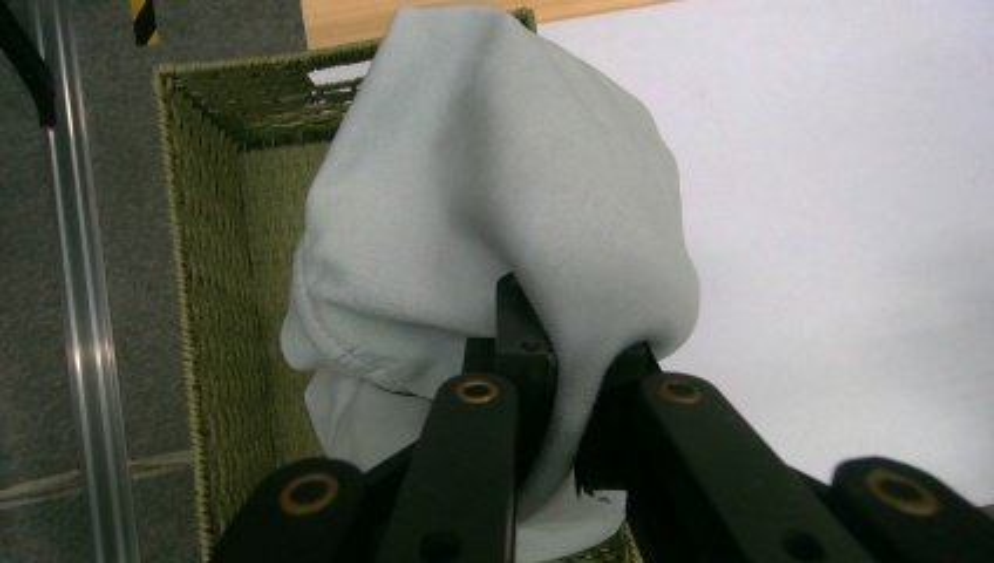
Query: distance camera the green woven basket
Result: Approx. 43.8 centimetres
